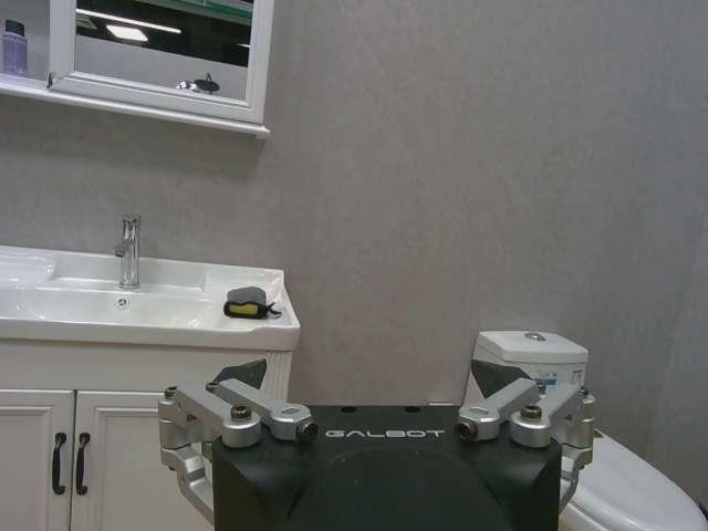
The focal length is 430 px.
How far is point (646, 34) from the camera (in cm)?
143.8
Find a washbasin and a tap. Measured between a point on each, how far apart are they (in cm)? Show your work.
Washbasin: at (62, 295), depth ~ 104.6 cm
Tap: at (126, 249), depth ~ 108.7 cm
Difference across the image ~ 18.1 cm
Depth difference = 108.7 - 104.6 = 4.1 cm
Total distance = sqrt(difference across the image**2 + depth difference**2) = sqrt(18.1**2 + 4.1**2) = 18.6 cm
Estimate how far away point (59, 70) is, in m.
0.973
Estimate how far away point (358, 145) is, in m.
1.284
